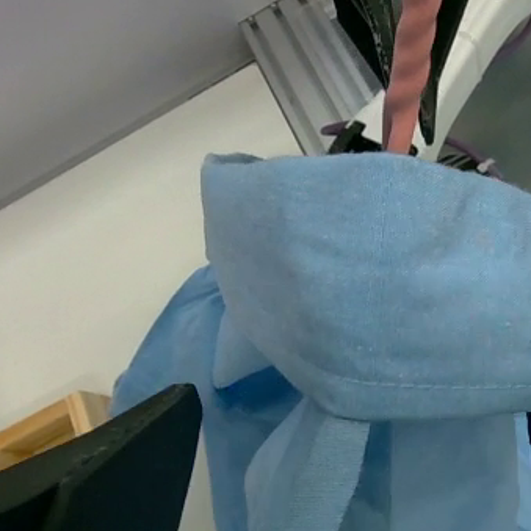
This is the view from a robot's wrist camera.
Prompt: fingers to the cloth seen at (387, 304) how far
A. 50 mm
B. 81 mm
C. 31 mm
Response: A

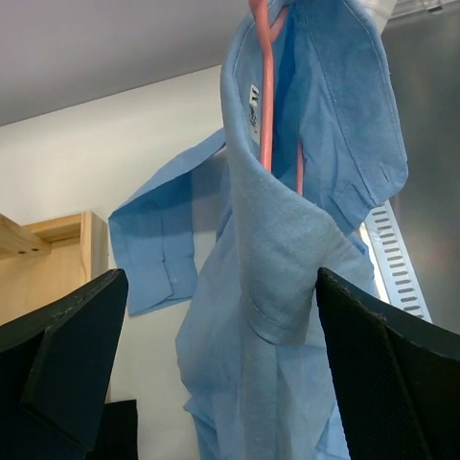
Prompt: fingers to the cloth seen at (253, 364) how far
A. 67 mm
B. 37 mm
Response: B

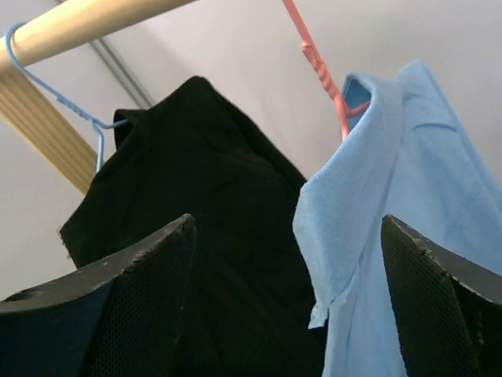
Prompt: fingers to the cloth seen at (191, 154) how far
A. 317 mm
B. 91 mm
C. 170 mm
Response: A

